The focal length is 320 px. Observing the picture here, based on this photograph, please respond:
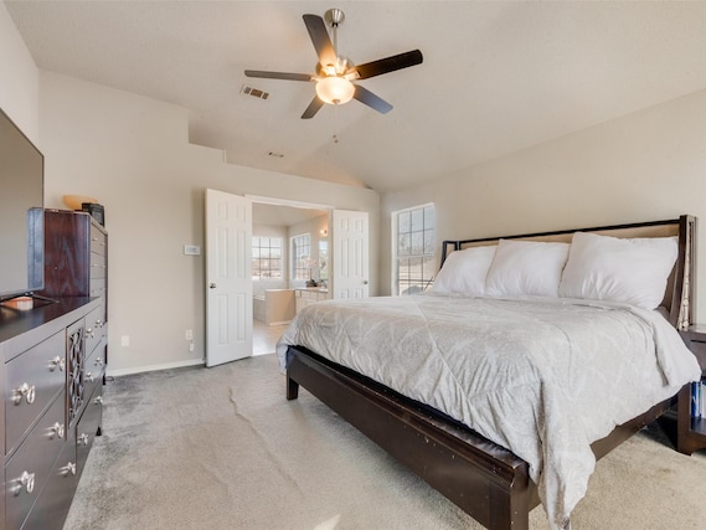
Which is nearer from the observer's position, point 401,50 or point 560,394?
point 560,394

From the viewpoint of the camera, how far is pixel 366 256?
17.4 feet

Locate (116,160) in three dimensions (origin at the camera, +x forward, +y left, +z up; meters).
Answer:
(3.42, 2.50, 1.10)

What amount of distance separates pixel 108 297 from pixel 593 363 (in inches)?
161

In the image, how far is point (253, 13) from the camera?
247cm

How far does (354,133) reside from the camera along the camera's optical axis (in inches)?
168

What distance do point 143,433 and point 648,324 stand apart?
3.15m

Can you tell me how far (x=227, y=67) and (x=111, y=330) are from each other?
2.91 metres

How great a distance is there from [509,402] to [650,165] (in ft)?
8.91

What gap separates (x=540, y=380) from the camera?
1.11m

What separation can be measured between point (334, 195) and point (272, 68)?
218 centimetres

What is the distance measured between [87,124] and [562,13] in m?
4.34

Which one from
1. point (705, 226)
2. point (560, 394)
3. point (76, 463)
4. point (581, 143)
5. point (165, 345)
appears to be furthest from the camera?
point (165, 345)

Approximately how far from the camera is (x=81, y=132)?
10.8ft

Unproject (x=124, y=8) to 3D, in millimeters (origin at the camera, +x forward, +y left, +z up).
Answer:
(2452, 1730, 1948)

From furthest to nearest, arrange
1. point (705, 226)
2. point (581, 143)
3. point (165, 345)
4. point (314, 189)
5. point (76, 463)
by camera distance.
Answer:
point (314, 189) → point (165, 345) → point (581, 143) → point (705, 226) → point (76, 463)

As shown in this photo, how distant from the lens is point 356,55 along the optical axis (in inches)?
113

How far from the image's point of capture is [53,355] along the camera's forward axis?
1099 millimetres

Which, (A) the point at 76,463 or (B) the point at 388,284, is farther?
(B) the point at 388,284

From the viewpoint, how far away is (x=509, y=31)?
2.51 meters

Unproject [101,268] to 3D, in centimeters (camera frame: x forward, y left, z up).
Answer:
(275, 214, -3)

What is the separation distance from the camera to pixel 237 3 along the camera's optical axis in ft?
7.87

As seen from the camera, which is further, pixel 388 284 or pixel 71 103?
pixel 388 284
